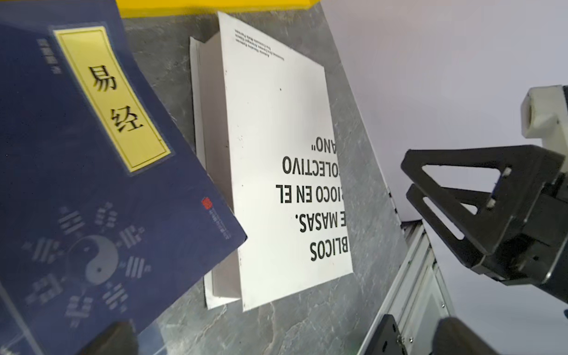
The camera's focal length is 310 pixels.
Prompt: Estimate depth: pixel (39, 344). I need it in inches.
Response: 5.6 in

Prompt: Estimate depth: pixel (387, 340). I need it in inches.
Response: 16.5 in

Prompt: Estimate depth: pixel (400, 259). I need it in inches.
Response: 20.1 in

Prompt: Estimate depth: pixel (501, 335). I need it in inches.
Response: 24.2 in

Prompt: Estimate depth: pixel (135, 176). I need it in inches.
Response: 7.7 in

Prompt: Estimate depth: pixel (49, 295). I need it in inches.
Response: 5.9 in

